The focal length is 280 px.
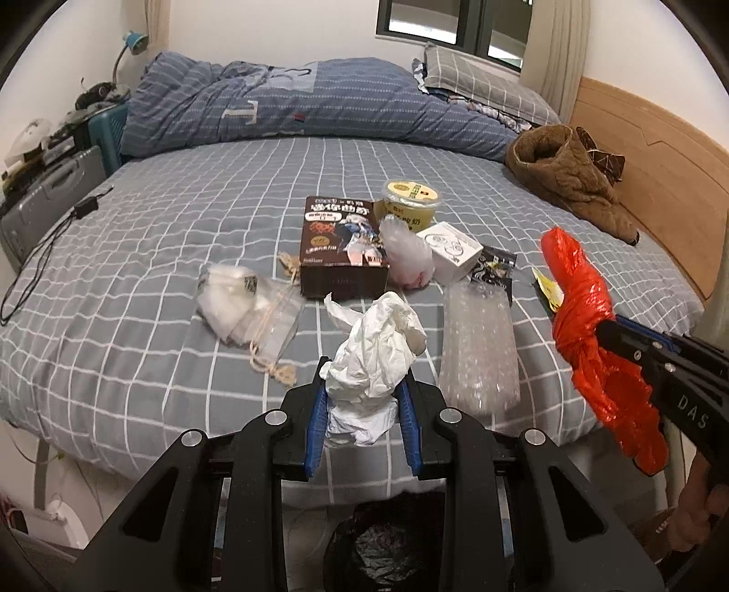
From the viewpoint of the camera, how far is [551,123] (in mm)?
805

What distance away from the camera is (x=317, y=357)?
0.244 m

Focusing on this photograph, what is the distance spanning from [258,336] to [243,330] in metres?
0.014

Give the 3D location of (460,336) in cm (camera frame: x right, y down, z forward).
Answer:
(8.5, 3.2, 23.0)

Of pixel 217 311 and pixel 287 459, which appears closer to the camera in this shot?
pixel 287 459

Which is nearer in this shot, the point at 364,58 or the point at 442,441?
the point at 442,441

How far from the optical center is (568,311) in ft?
0.501

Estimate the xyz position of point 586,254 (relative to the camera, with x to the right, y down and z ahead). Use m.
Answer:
(0.469, -0.093, 0.443)

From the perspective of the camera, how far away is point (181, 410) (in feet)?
0.615

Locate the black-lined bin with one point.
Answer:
(387, 542)

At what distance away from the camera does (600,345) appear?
12.6cm

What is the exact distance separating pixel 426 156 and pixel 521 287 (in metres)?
0.616

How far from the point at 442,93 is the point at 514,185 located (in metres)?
0.454

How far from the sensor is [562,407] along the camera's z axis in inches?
8.97

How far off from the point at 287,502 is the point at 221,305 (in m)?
0.181

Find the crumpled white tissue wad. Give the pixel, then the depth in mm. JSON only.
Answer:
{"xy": [377, 347], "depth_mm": 95}

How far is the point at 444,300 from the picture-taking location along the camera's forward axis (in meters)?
0.279

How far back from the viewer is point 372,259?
0.916ft

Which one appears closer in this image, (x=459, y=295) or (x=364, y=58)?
(x=459, y=295)
